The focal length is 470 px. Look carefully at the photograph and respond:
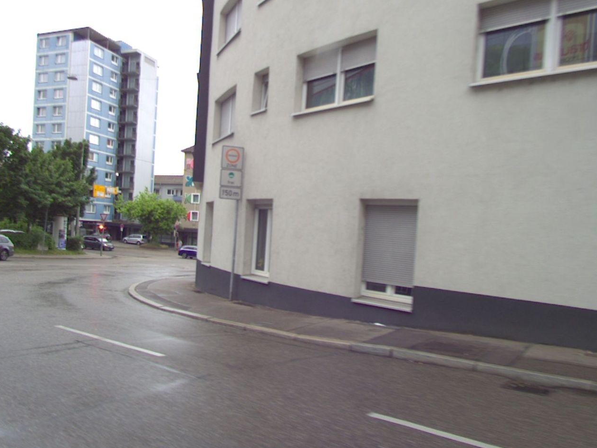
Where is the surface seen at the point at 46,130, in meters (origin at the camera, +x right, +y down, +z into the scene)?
(-41.51, -15.02, 75.08)

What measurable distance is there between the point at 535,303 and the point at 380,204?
3.26 metres

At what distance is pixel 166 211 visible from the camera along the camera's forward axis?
67877 millimetres

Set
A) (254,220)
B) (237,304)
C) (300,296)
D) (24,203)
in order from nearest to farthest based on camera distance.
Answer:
(300,296), (237,304), (254,220), (24,203)

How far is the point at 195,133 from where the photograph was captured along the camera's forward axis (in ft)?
54.5

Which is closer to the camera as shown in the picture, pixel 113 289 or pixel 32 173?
pixel 113 289

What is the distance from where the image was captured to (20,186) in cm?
3492

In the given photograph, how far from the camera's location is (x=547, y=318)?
300 inches

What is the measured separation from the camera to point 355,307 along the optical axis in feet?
31.5

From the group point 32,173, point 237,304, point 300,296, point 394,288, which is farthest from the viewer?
point 32,173

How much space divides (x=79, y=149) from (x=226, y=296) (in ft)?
124

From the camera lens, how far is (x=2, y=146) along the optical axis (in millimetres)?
32620

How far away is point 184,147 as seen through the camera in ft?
250

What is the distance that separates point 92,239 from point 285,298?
51878mm

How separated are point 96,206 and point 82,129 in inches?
480

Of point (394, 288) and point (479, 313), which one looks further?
point (394, 288)

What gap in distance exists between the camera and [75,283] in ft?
53.2

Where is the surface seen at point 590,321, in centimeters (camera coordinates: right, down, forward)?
(423, 139, 732)

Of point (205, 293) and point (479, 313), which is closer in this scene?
point (479, 313)

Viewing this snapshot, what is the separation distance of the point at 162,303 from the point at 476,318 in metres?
7.39

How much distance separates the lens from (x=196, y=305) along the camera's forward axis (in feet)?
37.9

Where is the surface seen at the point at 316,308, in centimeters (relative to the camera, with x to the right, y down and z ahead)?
(37, 179, 1029)

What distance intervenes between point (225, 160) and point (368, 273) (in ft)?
16.3
